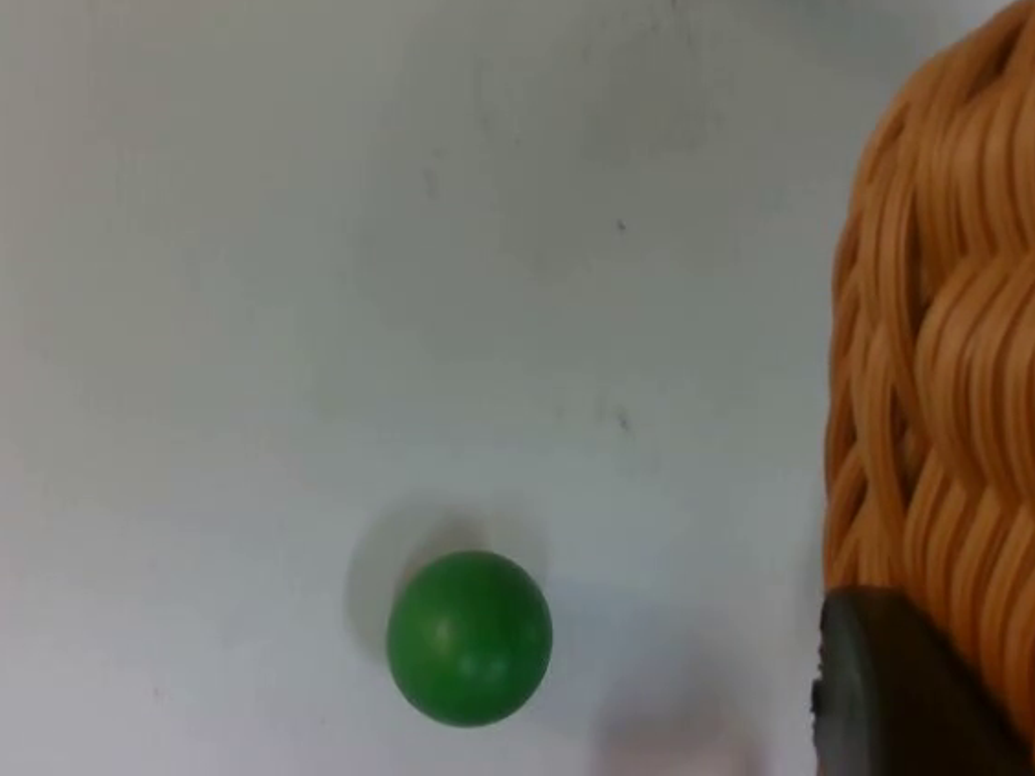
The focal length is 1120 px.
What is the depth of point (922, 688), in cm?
11.8
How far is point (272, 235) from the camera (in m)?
0.281
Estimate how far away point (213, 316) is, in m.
0.275
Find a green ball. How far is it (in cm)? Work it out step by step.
Position in the image: (470, 619)
Edges: (469, 553), (469, 725)
Apparent size = 725 - 553 = 172 px
Real size ~ 4.2 cm
Depth = focal length * real size / apparent size = 1120 * 4.2 / 172 = 27.3 cm
